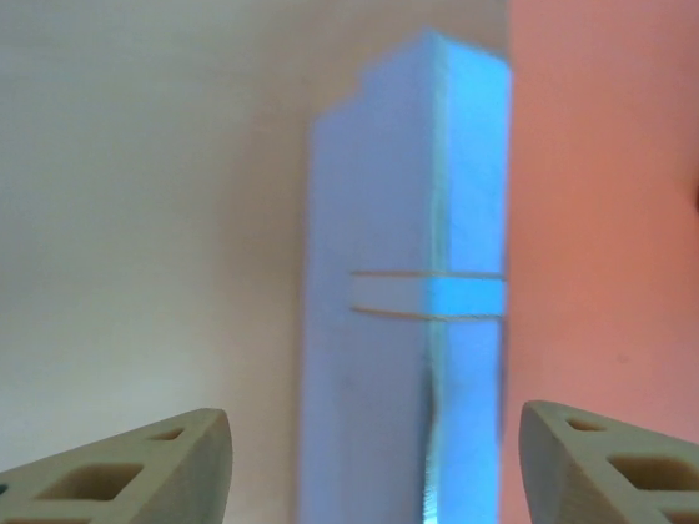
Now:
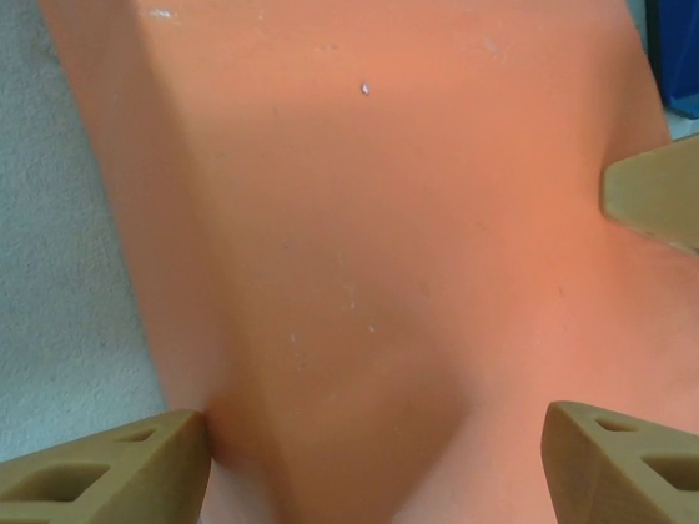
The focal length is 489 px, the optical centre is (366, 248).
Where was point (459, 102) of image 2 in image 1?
[600, 133]
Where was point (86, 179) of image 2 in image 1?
[294, 131]
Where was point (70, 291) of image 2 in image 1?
[260, 207]
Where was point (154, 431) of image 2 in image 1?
on the gripper
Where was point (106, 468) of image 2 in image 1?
on the gripper
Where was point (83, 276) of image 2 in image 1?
[271, 200]
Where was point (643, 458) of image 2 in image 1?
on the gripper
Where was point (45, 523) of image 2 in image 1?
on the gripper
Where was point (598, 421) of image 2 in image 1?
on the gripper
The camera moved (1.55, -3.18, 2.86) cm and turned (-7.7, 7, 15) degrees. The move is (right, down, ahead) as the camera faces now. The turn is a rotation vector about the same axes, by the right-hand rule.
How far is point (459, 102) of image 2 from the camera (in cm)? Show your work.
Same point in image 1: (600, 133)
Lens distortion: small
With the camera's turn undone = (600, 133) rotated by (7.7, -7, -15) degrees = (495, 18)
Disparity in y = 18 - 102 = -84 px
Pixels from centre = 18 - 248 = -230 px
Depth = (focal length × move down - pixels from centre × move ahead) / disparity = (489 × (-3.18) - (-230) × 2.86) / (-84) = (-1555.02 - (-657.8)) / (-84) = -897.22 / (-84) = 10.7 cm
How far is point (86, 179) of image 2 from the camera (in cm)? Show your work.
Same point in image 1: (294, 131)
Lens distortion: small
With the camera's turn undone = (294, 131) rotated by (7.7, -7, -15) degrees = (189, 88)
Disparity in x = 189 - 86 = 103 px
Pixels from centre = 189 - 366 = -177 px
Depth = (focal length × move right - pixels from centre × move ahead) / disparity = (489 × 1.55 - (-177) × 2.86) / 103 = (757.95 - (-506.22)) / 103 = 1264.17 / 103 = 12.3 cm
